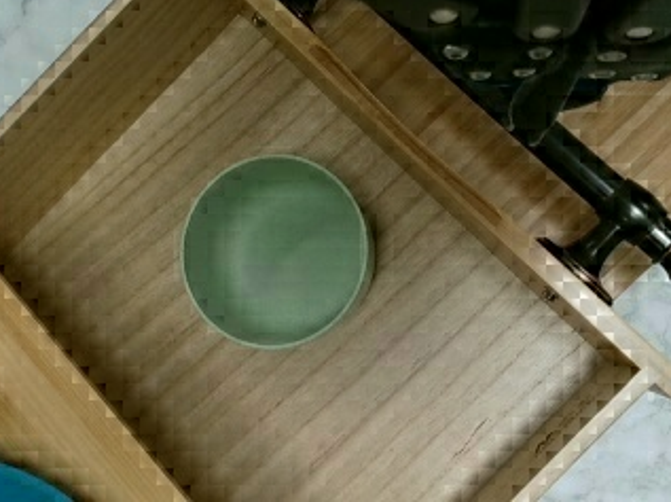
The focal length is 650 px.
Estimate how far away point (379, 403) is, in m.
0.405
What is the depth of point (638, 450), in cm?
39.2
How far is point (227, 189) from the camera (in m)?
0.390
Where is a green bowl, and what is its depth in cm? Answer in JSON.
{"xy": [276, 248], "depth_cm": 41.7}
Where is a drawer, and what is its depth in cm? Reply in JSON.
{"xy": [445, 416], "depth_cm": 39.8}
